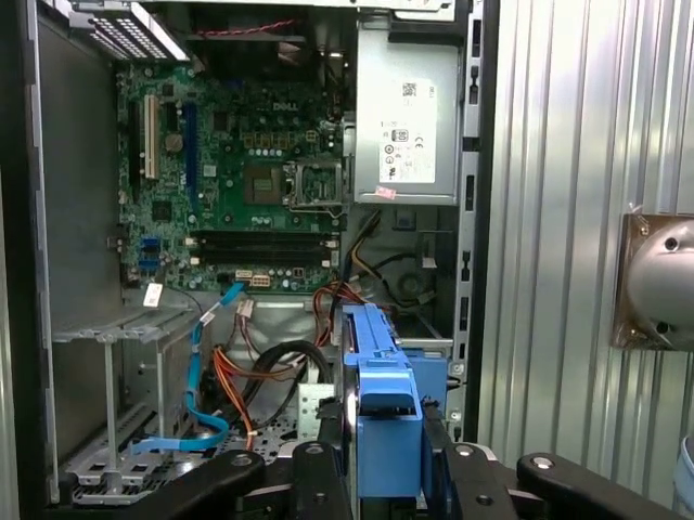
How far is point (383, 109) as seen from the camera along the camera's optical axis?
0.322m

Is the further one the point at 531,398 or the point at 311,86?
the point at 531,398

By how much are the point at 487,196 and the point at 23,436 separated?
1.299ft

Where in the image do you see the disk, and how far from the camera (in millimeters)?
[381, 401], 137 millimeters

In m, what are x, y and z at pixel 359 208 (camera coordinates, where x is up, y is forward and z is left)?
(0.063, 0.475, -0.014)

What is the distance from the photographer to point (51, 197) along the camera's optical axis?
35.1 centimetres

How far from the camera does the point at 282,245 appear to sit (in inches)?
18.36

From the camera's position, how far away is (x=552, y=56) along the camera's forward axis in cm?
47.2

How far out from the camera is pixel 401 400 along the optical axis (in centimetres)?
13.7

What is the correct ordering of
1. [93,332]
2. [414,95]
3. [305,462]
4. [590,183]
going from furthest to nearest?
[590,183] > [93,332] > [414,95] > [305,462]

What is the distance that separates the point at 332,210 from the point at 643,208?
360 millimetres

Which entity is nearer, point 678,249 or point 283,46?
point 283,46

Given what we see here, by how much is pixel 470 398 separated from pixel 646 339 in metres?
0.303

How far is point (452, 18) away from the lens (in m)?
0.305

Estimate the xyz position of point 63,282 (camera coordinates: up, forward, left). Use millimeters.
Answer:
(-15, 364, 243)

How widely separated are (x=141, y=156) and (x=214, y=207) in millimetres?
90

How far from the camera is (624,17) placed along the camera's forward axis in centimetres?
47.1

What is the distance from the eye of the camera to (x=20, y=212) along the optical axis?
12.26 inches
